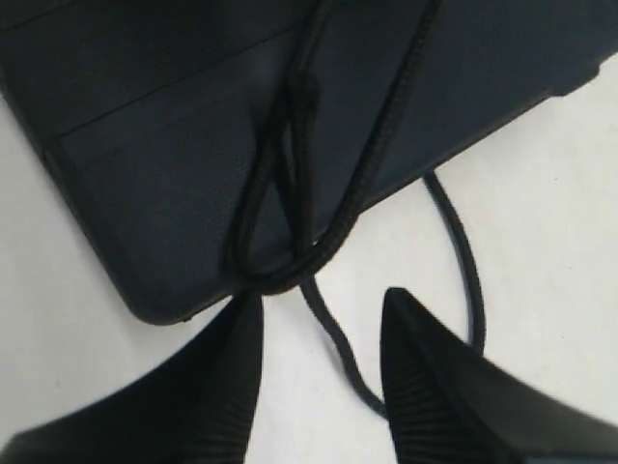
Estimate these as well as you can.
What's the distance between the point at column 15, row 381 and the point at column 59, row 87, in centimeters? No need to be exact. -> 12 cm
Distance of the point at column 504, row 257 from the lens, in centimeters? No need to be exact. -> 28 cm
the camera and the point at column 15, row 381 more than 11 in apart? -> no
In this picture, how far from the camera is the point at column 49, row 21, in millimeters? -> 168 mm
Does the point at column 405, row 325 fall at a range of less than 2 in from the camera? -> no
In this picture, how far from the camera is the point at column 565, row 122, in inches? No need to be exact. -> 12 in
